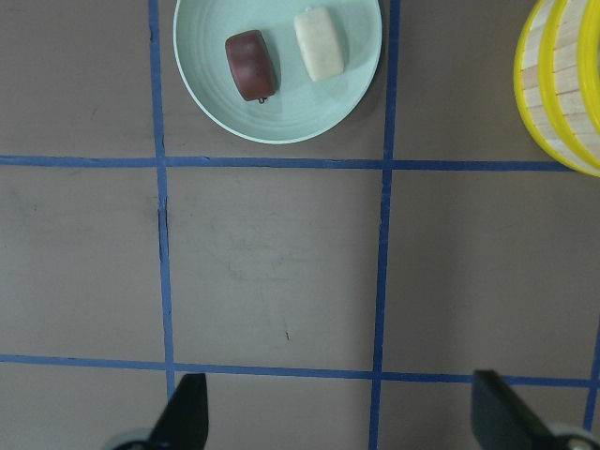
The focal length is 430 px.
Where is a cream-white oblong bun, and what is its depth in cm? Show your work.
Position in the image: (317, 37)
Endpoints: (300, 49), (338, 38)
Span in the image = sqrt((338 - 300)^2 + (49 - 38)^2) = 40 px
True span ≈ 4.0 cm
Distance = focal length * true span / span in the image = 430 * 4.0 / 40 = 43.0 cm
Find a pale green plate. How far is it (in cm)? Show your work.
Position in the image: (305, 108)
Endpoints: (180, 71), (374, 71)
Span in the image = 374 - 180 = 194 px
True span ≈ 18.7 cm
Distance = focal length * true span / span in the image = 430 * 18.7 / 194 = 41.4 cm
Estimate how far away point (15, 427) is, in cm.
53.9
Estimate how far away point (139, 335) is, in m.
0.504
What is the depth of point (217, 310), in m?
0.491
